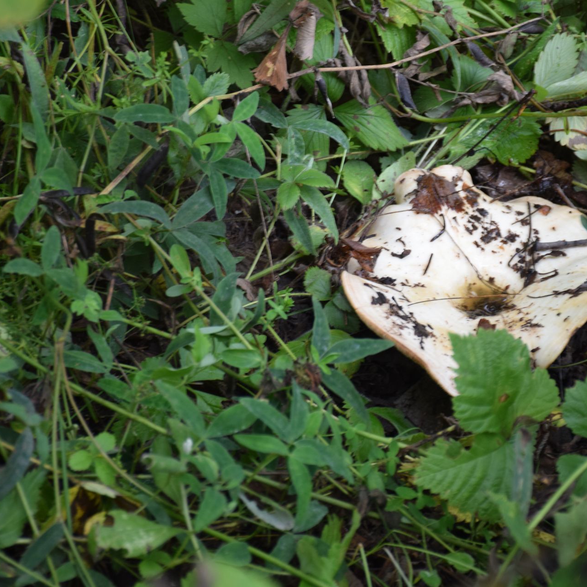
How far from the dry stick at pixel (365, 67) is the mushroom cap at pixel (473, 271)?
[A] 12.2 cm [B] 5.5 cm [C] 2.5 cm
[A]
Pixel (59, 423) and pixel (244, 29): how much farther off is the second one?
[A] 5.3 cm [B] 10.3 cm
[B]
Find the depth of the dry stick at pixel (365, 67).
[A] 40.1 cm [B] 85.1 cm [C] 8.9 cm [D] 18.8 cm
[A]
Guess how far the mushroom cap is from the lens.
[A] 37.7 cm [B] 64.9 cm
[A]
